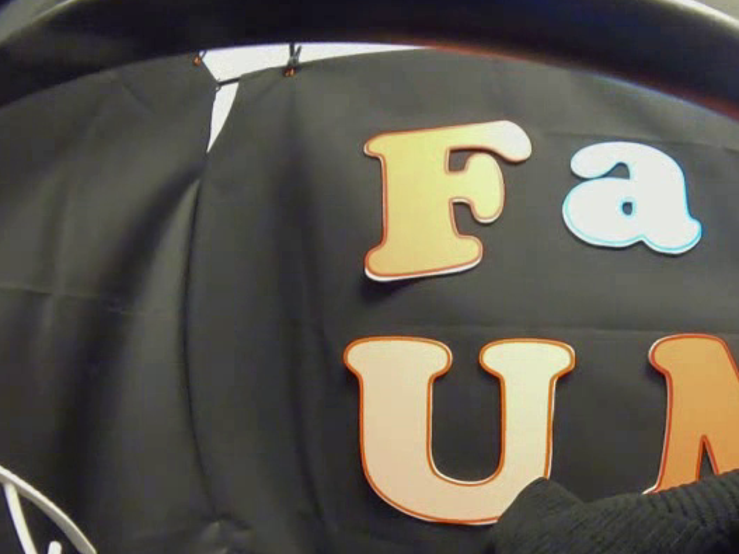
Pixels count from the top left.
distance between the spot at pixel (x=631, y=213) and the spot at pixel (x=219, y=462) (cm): 81.5
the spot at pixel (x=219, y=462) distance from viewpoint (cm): 65.6
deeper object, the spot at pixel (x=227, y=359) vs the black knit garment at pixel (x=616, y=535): spot at pixel (x=227, y=359)
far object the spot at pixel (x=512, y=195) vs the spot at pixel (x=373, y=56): spot at pixel (x=373, y=56)
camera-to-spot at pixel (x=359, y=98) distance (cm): 88.7
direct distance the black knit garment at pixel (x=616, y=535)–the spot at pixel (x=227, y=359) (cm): 70.7
